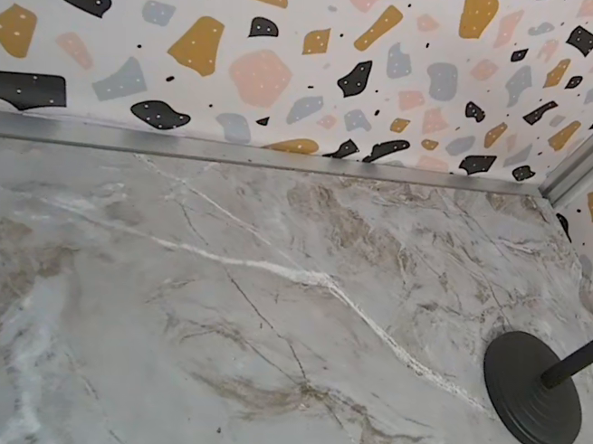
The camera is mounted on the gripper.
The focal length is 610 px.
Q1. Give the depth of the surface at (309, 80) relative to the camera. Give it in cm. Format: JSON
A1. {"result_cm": 55.6}

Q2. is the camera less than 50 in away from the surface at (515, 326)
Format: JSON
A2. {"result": true}

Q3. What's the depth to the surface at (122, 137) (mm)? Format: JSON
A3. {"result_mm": 517}

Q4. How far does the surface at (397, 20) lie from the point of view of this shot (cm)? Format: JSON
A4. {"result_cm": 52.4}

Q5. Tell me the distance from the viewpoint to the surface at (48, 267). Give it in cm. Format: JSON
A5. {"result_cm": 42.1}

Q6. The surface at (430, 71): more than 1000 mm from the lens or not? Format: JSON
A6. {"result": false}

